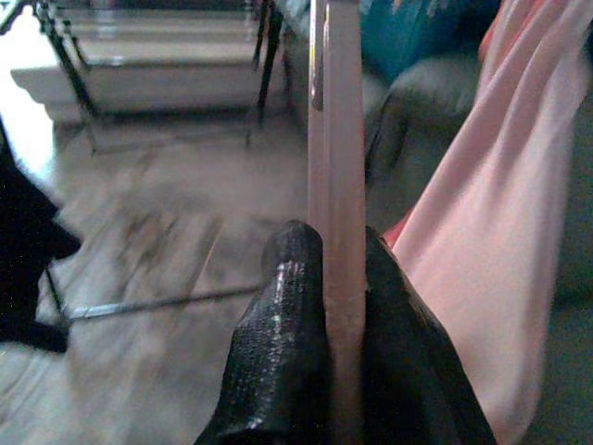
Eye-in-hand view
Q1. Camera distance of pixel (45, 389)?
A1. 70.8 centimeters

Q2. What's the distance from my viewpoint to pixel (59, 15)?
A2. 91.3 centimeters

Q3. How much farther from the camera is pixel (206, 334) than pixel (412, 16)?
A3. 14.2 centimeters

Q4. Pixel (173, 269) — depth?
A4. 90.5 centimeters

